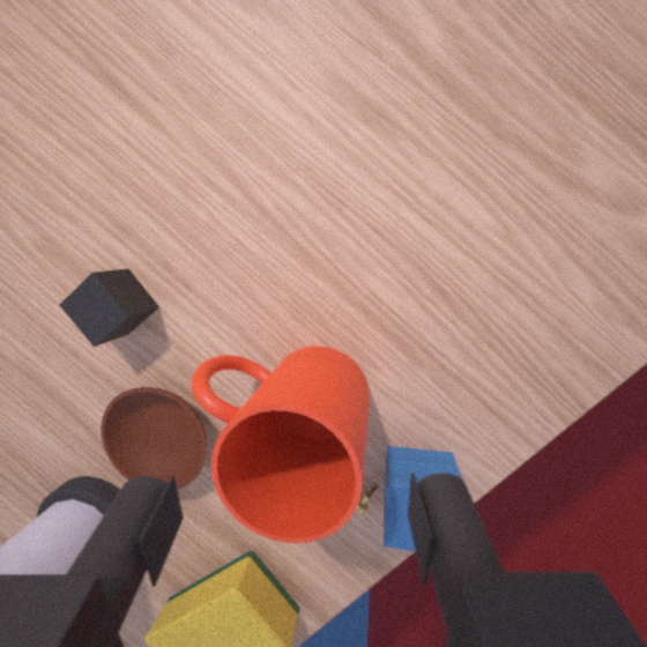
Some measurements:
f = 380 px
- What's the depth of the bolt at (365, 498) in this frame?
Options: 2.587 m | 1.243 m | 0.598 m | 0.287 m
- 0.287 m
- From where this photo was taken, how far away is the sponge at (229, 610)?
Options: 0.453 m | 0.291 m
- 0.291 m
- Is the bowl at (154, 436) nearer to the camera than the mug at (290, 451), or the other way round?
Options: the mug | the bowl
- the mug
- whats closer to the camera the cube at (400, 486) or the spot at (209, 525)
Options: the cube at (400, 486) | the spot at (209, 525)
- the cube at (400, 486)
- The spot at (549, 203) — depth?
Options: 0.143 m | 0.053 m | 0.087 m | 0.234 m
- 0.234 m
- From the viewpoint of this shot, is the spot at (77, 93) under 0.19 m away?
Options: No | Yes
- No
